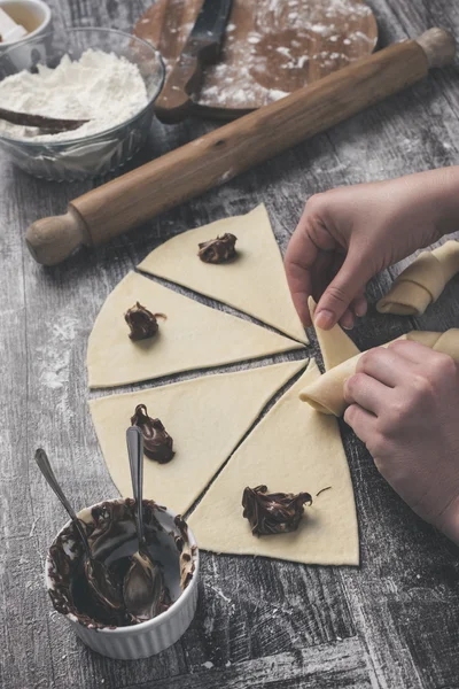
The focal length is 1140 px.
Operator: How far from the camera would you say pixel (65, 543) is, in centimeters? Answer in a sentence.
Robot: The estimated depth of pixel (65, 543) from the camera is 65.2 centimeters.
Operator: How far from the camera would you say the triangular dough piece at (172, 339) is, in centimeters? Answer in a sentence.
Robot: The estimated depth of the triangular dough piece at (172, 339) from the camera is 85.0 centimeters.
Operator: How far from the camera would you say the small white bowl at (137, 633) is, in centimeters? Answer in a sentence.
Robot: The estimated depth of the small white bowl at (137, 633) from the camera is 62.5 centimeters.
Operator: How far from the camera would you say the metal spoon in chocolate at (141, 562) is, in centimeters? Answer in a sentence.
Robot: The estimated depth of the metal spoon in chocolate at (141, 562) from the camera is 65.9 centimeters.
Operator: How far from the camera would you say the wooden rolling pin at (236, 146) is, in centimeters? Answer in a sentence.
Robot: The estimated depth of the wooden rolling pin at (236, 146) from the camera is 95.5 centimeters.
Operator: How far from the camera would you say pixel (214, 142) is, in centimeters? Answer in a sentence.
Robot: The estimated depth of pixel (214, 142) from the camera is 94.8 centimeters.
